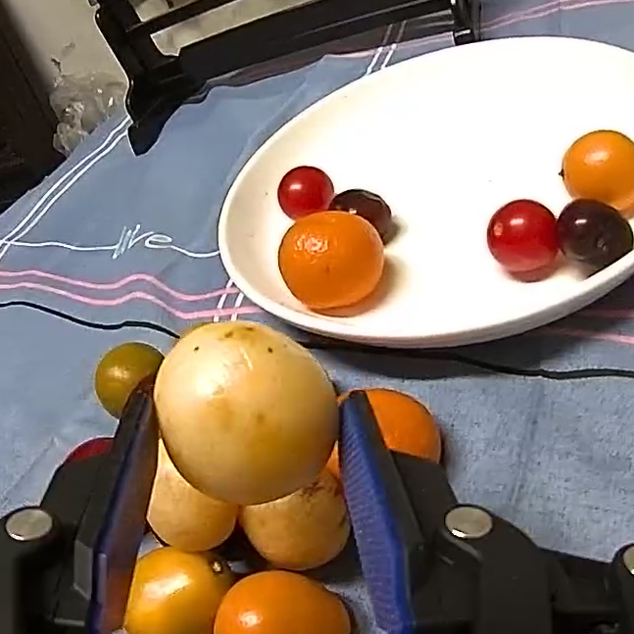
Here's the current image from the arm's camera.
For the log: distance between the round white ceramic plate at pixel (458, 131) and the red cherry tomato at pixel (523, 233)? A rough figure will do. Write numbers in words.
fourteen centimetres
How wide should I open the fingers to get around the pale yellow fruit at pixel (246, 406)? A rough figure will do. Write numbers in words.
three centimetres
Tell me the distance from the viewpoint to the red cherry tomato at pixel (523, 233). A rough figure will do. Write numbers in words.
twenty-two centimetres
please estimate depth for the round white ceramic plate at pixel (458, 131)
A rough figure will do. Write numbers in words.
thirty-four centimetres
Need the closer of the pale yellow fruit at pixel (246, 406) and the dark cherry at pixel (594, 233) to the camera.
the pale yellow fruit
